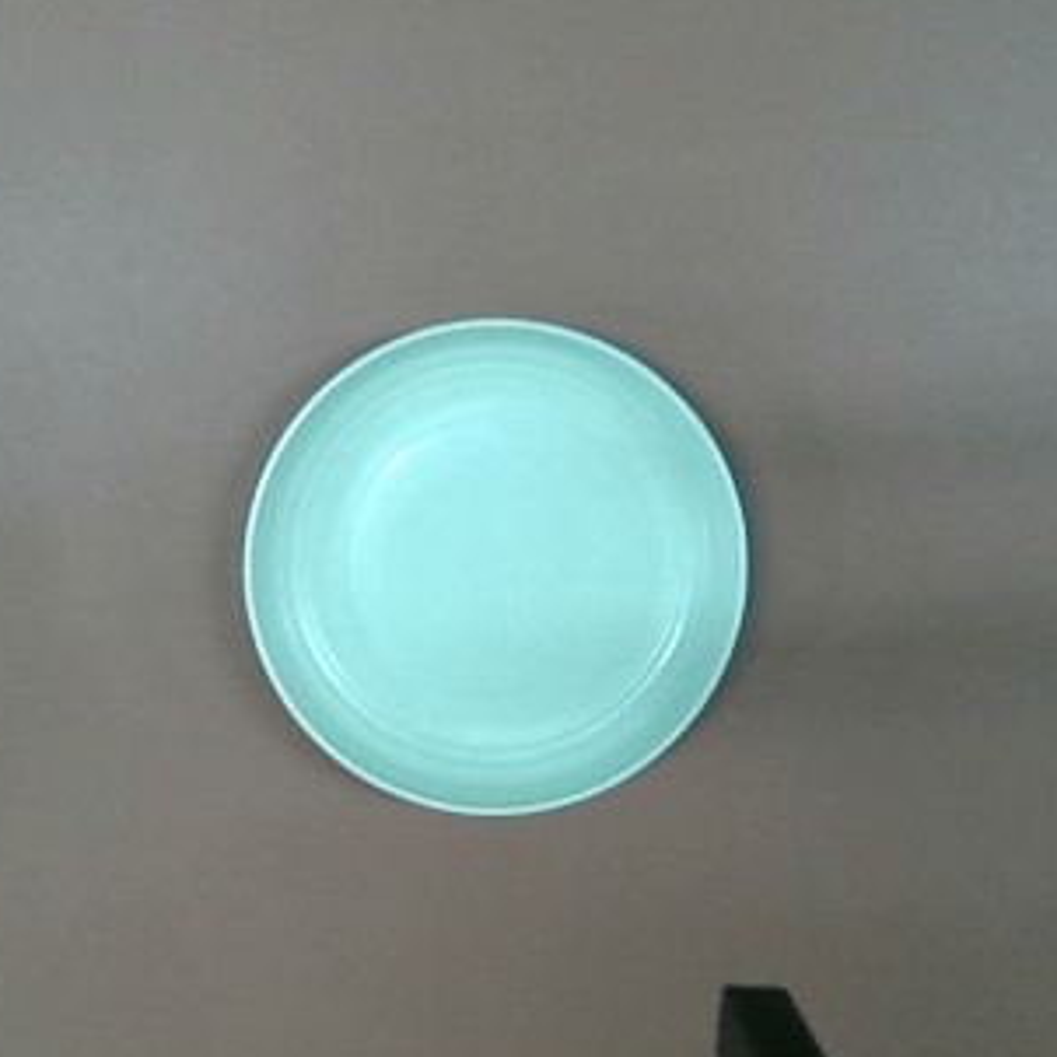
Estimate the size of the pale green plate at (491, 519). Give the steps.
Real size ≈ 19.8 cm
Opposite edges: (246, 567), (747, 567)
Apparent size = 747 - 246 = 501 px
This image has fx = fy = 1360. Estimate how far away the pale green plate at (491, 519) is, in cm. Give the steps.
Depth = focal length × real size / apparent size = 1360 × 19.8 / 501 = 53.7 cm
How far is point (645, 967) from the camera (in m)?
0.583
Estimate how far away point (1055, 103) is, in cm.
53.2
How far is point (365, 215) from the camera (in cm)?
54.3
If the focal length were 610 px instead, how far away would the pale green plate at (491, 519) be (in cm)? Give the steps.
Depth = focal length × real size / apparent size = 610 × 19.8 / 501 = 24.1 cm
